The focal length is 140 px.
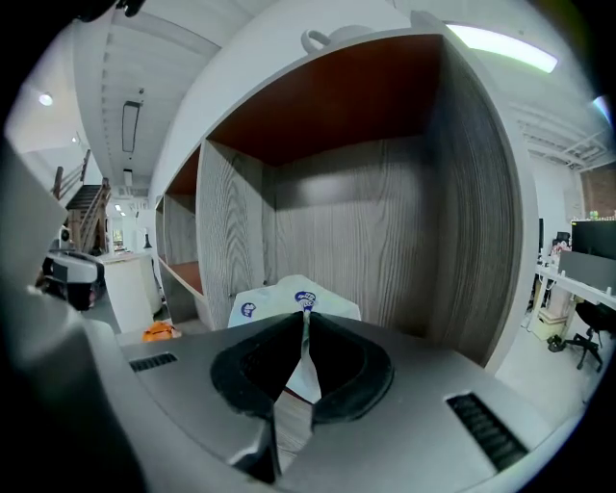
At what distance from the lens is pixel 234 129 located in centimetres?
13.2

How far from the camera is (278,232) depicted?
0.831ft

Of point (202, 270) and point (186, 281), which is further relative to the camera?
point (186, 281)

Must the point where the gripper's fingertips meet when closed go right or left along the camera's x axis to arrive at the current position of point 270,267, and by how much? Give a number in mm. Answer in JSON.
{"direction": "left", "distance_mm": 59}

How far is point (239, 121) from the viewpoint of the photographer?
120 mm

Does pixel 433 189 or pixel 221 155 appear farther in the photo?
pixel 221 155

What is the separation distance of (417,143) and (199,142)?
27.9 cm

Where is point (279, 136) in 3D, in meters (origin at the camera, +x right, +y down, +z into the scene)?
(-0.036, -0.137, 0.157)

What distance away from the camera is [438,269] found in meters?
0.13

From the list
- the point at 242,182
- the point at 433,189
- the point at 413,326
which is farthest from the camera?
the point at 242,182

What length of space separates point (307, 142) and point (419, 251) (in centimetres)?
19.9

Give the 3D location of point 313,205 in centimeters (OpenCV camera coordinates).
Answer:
(0.7, -5.9, 21.4)

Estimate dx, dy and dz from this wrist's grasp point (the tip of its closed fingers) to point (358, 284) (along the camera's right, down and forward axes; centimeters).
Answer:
(7.5, 0.2, 8.3)

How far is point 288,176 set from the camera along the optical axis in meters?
0.23

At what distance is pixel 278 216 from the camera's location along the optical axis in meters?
0.25

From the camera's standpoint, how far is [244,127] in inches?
5.17

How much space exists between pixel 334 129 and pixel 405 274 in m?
0.20

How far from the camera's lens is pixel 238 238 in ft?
0.63

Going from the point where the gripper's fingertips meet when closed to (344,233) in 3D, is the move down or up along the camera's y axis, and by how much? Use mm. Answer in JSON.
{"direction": "up", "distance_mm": 68}

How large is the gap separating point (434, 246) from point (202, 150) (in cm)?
30.0

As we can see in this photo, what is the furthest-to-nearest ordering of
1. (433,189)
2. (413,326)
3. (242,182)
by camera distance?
(242,182), (413,326), (433,189)

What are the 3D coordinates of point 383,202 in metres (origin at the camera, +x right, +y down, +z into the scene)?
(0.092, -0.052, 0.164)

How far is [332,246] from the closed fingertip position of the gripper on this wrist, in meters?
0.12

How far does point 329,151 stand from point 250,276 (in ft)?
0.73

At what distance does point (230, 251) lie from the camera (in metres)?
0.18

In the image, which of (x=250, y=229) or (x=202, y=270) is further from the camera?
(x=250, y=229)

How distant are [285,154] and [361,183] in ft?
0.41
